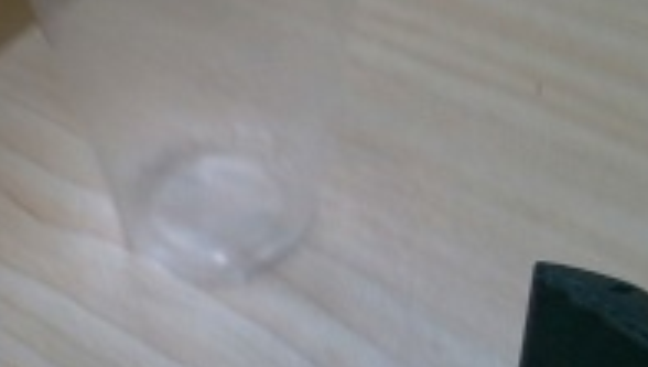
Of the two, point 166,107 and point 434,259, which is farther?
point 434,259

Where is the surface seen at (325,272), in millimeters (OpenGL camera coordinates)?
(0, -21, -171)

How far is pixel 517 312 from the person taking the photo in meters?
0.167

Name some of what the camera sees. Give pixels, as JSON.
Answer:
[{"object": "clear plastic cup", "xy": [206, 107]}]

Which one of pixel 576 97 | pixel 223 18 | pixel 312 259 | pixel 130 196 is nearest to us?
pixel 223 18

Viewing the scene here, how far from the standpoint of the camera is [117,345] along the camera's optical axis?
0.154 m

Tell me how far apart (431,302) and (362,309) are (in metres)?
0.016

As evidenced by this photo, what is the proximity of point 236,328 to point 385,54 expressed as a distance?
102mm

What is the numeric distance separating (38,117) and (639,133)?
16.3 centimetres

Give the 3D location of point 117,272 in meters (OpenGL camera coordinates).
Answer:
(-0.050, -0.021, -0.167)

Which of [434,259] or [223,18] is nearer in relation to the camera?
[223,18]

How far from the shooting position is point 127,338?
0.511 ft

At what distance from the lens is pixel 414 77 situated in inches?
8.57

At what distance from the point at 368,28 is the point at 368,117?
0.130ft

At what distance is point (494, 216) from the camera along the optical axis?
0.185 meters

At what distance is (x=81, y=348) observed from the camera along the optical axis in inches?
6.03

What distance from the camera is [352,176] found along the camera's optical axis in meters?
0.191

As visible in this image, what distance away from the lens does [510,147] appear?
0.658ft
